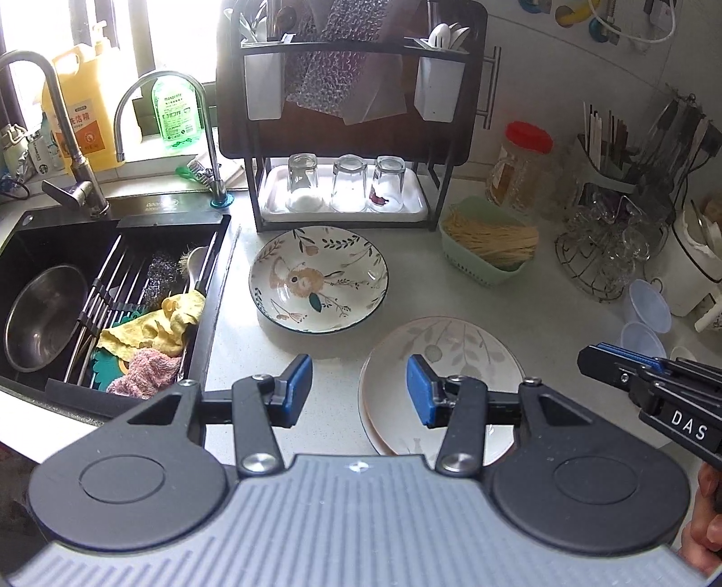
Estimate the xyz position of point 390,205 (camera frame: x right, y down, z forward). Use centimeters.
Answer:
(4.8, -13.0, 55.2)

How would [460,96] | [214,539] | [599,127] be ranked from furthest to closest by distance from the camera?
[599,127] → [460,96] → [214,539]

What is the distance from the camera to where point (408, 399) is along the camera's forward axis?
1.213 ft

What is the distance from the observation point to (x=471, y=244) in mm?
476

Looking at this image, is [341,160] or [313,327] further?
[341,160]

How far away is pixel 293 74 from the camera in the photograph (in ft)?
1.146

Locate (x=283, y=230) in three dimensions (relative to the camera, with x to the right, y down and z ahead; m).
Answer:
(-0.125, -0.086, 0.530)

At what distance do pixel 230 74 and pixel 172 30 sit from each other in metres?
0.304

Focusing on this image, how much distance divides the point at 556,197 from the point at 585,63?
11.35 inches

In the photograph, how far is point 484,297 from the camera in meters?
0.479

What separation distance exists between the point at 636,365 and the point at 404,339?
27.7 centimetres

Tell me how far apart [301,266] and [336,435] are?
24.1 cm

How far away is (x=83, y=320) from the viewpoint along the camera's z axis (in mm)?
411

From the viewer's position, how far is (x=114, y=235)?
1.699ft

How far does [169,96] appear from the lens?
1.674 feet

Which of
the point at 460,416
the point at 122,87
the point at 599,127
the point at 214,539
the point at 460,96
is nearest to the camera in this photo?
the point at 214,539

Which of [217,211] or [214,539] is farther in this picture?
[217,211]

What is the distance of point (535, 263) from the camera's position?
0.534 metres

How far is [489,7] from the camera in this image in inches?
15.16

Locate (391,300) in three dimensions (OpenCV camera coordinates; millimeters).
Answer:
(42, 21, 464)

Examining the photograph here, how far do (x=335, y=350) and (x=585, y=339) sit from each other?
0.384 meters

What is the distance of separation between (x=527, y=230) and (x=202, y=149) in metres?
0.616

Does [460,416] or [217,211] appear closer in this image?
[460,416]
